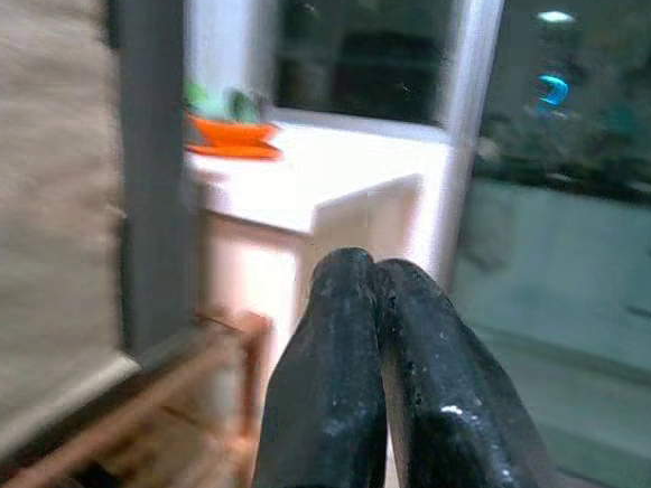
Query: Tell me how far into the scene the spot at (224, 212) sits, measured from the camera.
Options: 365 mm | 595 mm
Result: 595 mm
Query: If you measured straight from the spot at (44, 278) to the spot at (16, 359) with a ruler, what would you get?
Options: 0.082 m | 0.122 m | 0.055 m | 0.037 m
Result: 0.055 m
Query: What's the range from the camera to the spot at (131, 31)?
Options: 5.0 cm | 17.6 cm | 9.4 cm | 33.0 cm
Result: 33.0 cm
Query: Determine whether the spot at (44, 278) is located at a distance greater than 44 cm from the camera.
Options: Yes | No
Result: No
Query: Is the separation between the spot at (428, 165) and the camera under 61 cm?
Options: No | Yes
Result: No
